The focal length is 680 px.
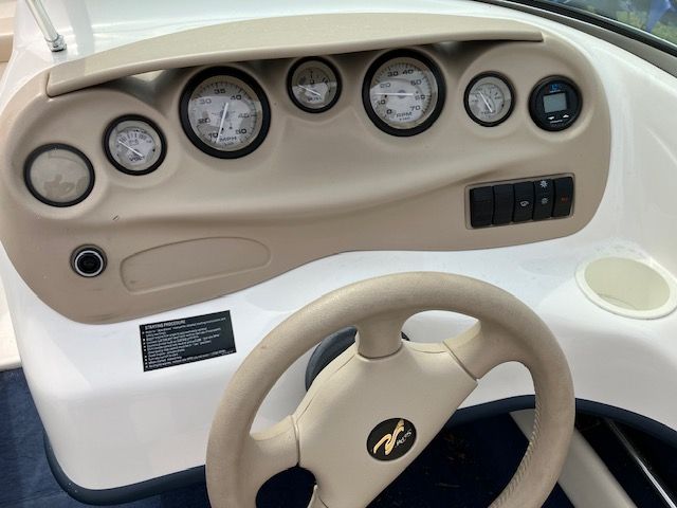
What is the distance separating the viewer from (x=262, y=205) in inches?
40.0

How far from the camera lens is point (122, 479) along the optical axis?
3.25 ft

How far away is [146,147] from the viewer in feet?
3.20

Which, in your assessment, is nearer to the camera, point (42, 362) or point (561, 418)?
point (561, 418)

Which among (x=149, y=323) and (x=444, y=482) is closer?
(x=149, y=323)

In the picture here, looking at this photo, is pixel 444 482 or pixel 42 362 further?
pixel 444 482

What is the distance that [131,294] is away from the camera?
3.31ft

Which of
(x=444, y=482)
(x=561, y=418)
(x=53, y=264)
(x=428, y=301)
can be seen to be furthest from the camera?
(x=444, y=482)

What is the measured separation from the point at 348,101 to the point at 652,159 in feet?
1.75

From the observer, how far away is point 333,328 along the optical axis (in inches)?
25.5

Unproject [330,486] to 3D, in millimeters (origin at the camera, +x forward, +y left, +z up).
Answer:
(790, 9, -271)

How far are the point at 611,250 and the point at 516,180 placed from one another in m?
0.21

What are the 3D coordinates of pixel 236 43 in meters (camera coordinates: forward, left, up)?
(0.93, 0.14, 0.29)

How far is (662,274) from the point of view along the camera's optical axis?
3.72ft

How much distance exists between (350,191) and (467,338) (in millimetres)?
366

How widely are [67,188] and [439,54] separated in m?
0.59

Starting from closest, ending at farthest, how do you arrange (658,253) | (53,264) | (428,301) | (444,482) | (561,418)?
(428,301) < (561,418) < (53,264) < (658,253) < (444,482)

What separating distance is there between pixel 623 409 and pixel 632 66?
58 centimetres

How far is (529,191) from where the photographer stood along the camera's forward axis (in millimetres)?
1135

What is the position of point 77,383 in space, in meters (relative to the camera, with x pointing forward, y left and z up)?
(0.95, 0.37, -0.18)

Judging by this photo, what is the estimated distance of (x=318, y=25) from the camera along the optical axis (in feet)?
3.35

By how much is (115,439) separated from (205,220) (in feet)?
1.11

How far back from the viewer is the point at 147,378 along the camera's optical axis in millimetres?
963
